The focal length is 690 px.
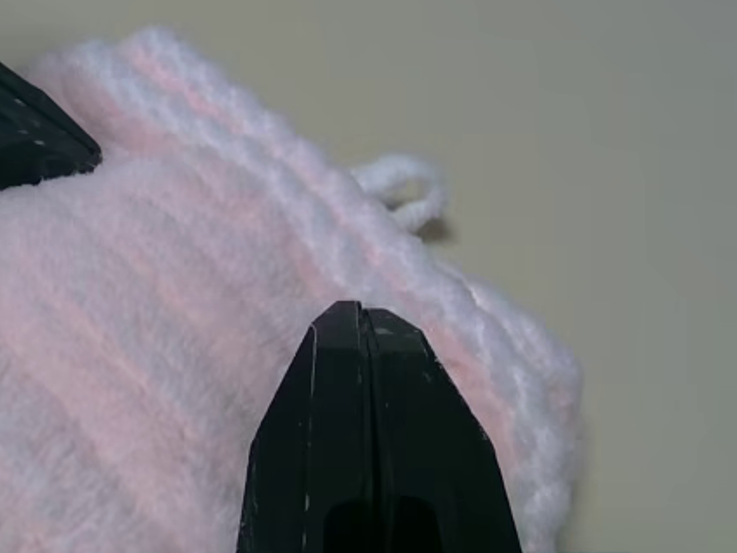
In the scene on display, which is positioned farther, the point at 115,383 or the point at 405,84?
the point at 405,84

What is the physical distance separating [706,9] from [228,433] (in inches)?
11.00

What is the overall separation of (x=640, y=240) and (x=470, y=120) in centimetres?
6.3

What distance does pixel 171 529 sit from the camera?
0.374 feet

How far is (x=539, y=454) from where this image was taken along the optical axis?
0.422 ft

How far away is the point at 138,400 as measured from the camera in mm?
128

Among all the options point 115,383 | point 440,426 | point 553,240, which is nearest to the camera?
point 440,426

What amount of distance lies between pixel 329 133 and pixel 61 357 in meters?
0.107

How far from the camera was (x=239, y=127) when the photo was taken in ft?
0.552

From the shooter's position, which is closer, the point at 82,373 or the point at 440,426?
the point at 440,426

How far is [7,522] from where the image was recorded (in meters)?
0.111

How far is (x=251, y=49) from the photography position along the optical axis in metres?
0.231

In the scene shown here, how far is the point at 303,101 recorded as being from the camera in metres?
0.214

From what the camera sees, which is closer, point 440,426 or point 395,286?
point 440,426

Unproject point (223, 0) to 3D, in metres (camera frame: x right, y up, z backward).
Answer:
(-0.055, 0.104, -0.252)

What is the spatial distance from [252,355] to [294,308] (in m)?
0.014

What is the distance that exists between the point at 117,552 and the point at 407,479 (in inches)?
2.26

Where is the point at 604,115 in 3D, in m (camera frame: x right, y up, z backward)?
(0.077, 0.053, -0.234)

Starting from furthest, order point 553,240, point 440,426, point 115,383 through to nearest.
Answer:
point 553,240 → point 115,383 → point 440,426

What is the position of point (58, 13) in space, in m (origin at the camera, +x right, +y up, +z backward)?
(-0.111, 0.094, -0.232)

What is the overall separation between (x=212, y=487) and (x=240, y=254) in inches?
2.06

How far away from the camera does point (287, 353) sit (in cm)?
13.9

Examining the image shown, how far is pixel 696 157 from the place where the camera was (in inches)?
8.84
